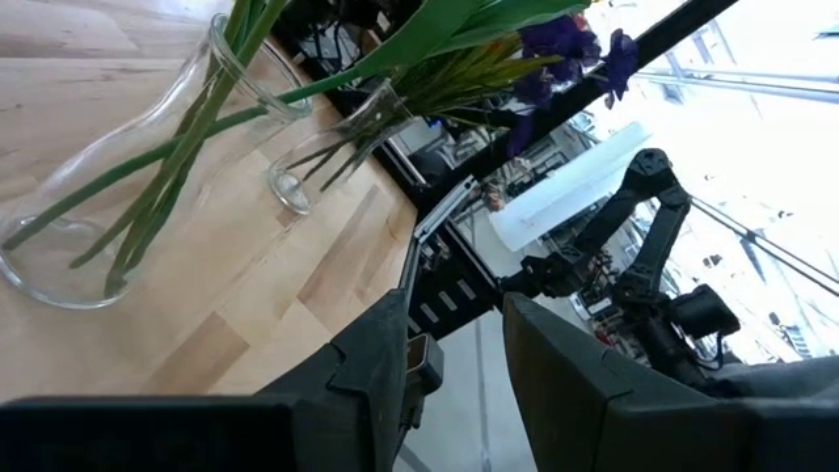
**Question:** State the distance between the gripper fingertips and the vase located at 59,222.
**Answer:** 17.8 centimeters in a straight line.

